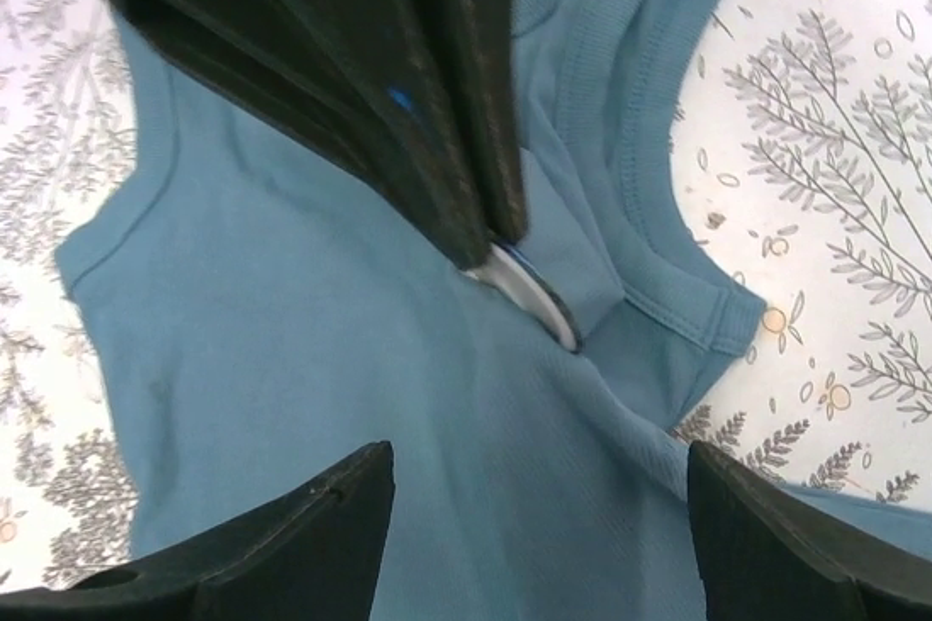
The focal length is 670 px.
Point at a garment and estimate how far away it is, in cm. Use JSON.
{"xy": [277, 326], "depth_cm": 25.4}
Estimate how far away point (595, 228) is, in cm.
23.0
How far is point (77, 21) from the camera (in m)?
0.30
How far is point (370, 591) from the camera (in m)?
0.13
